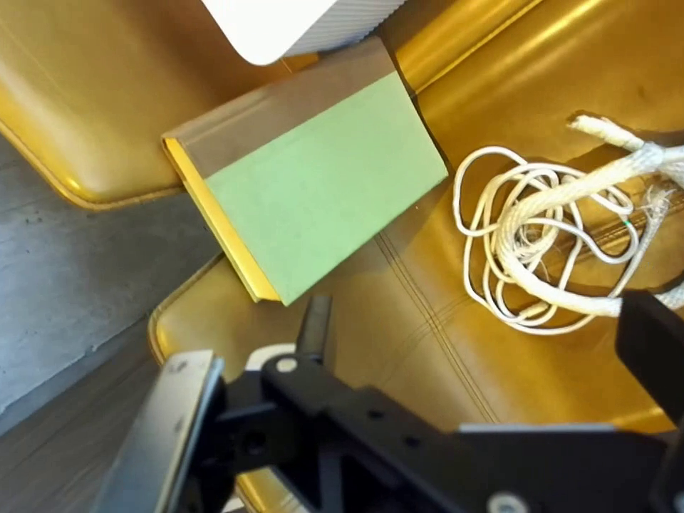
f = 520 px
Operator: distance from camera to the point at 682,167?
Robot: around 432 millimeters
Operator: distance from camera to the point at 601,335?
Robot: around 516 millimeters
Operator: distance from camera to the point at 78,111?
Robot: around 370 millimeters
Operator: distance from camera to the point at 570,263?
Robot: around 506 millimeters
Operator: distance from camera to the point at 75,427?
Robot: around 1212 millimeters
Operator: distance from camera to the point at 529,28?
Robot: around 448 millimeters
